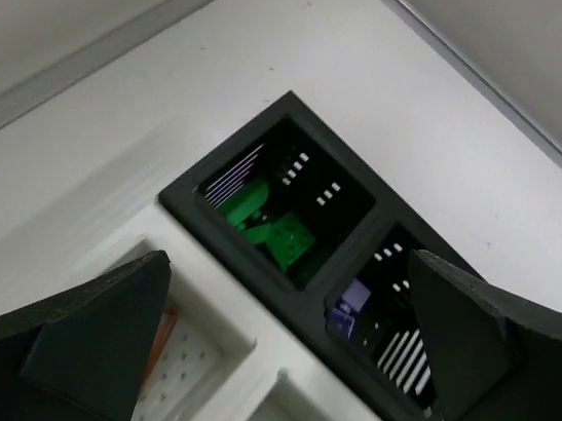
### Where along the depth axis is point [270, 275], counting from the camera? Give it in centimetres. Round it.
20

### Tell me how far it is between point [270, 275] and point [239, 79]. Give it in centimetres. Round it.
26

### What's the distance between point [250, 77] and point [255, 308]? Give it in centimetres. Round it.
28

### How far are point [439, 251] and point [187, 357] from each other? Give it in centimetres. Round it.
18

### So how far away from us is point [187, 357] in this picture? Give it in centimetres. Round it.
28

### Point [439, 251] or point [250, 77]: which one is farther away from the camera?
point [250, 77]

